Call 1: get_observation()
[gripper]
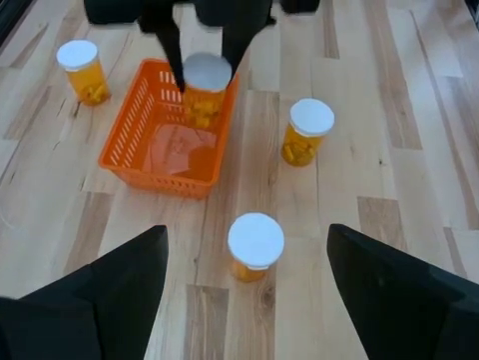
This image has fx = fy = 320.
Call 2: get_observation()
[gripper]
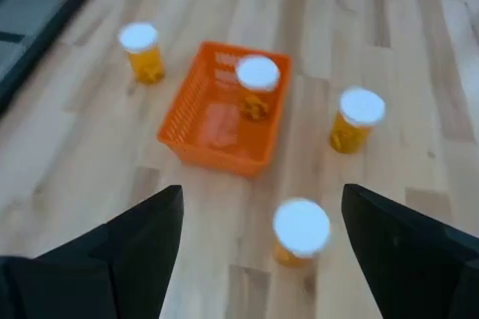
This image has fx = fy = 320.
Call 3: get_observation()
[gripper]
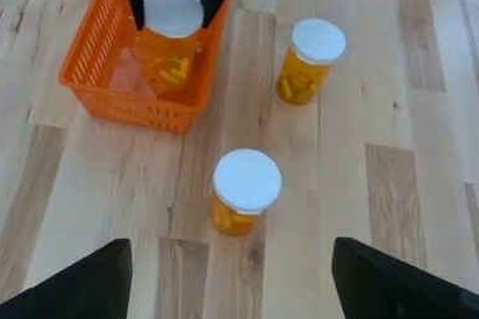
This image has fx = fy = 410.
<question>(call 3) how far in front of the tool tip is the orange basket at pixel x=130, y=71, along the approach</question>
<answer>29.8 cm</answer>
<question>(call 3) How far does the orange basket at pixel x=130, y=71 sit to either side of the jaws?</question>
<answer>7.6 cm to the left</answer>
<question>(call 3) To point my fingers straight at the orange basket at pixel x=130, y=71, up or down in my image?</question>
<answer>Up</answer>
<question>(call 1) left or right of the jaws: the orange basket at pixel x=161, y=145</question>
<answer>Left</answer>
